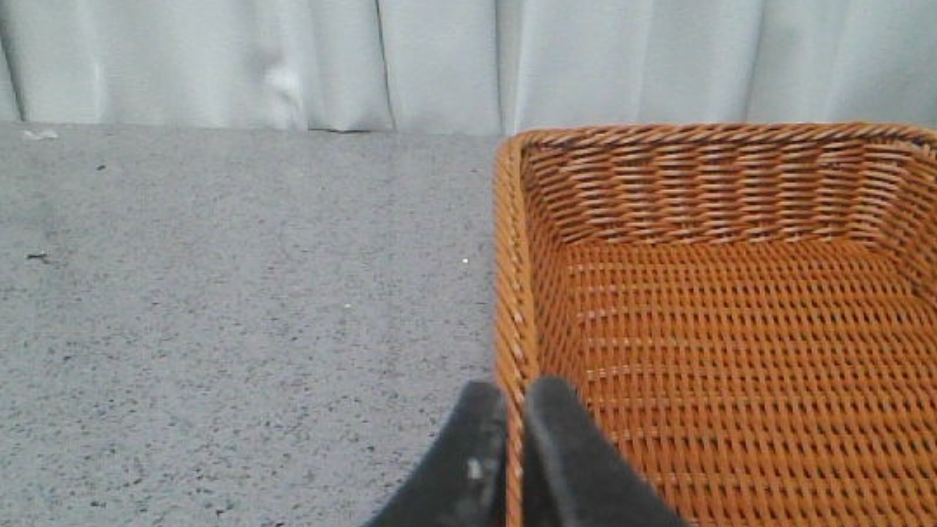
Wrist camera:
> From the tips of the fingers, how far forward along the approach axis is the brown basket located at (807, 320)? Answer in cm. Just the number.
25.9
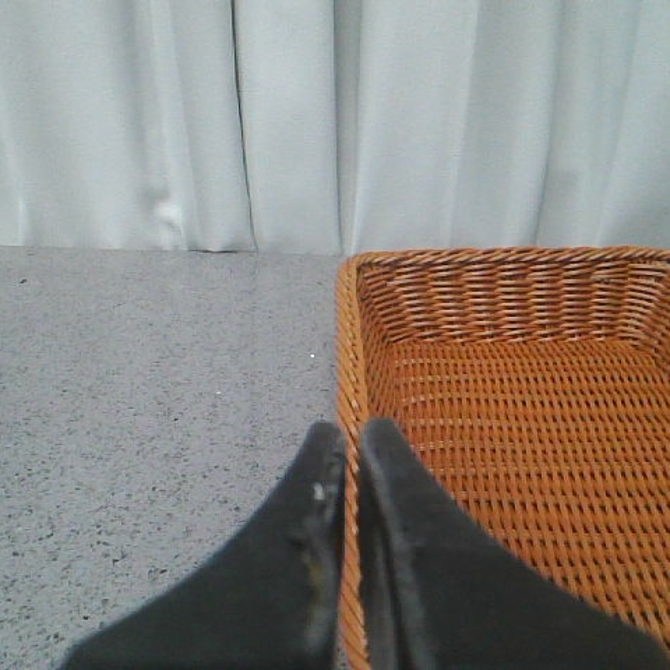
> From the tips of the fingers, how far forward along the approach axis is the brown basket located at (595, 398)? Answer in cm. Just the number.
26.0
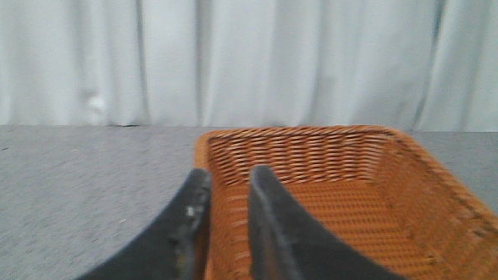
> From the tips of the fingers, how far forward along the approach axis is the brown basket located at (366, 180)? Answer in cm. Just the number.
32.1
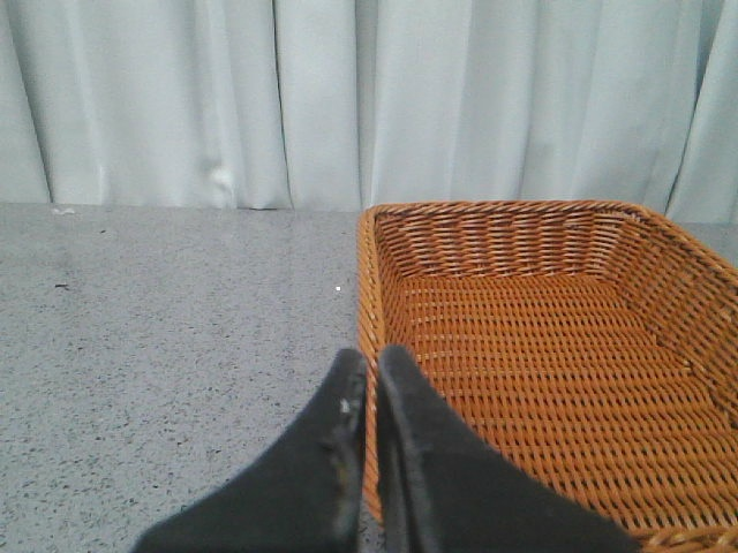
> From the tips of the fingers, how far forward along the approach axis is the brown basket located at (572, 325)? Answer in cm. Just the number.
26.2
